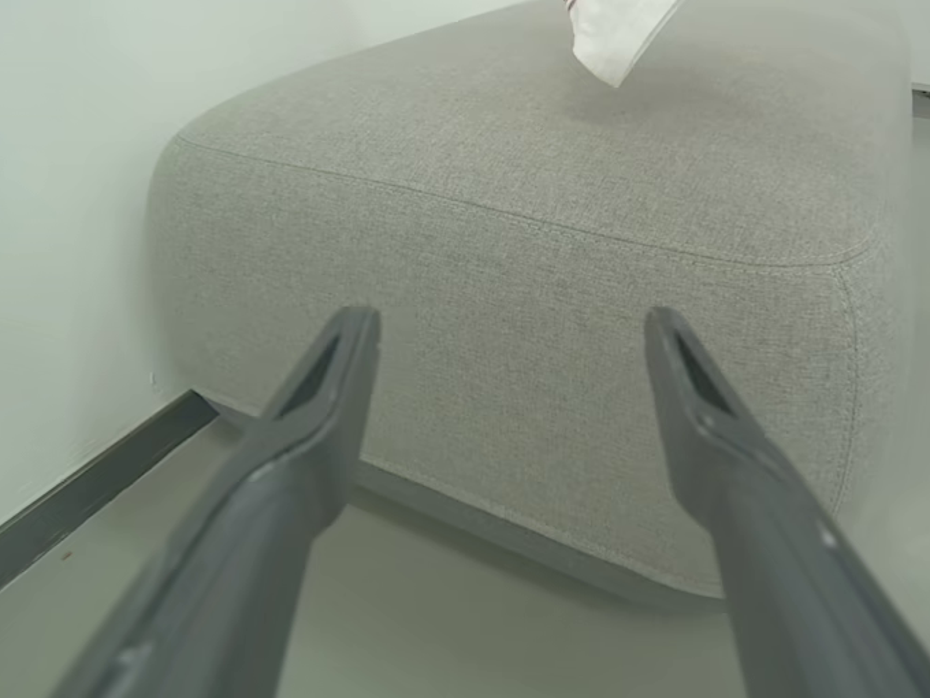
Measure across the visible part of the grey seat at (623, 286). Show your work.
Real span ~ 54.3 cm
Edges: (148, 286), (907, 286)
Span in pixels = 907 - 148 = 759 px
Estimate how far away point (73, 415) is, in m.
0.556
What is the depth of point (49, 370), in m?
0.527
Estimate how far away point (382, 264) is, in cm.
41.8
